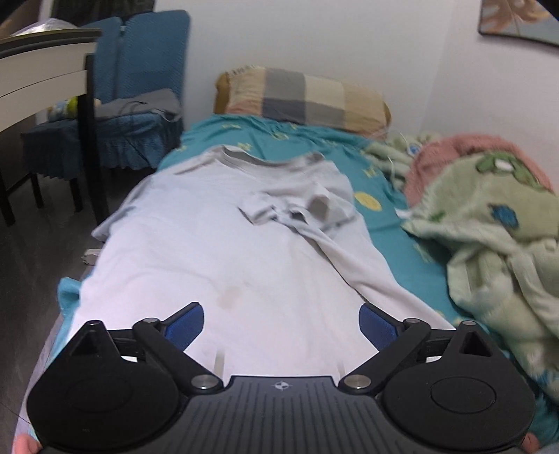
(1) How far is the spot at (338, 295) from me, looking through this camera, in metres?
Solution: 0.307
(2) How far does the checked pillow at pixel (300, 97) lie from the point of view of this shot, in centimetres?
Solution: 93.0
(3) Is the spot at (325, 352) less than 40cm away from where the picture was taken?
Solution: yes
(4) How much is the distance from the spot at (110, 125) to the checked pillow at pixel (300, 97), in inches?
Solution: 30.3
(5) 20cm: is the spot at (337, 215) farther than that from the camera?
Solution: yes
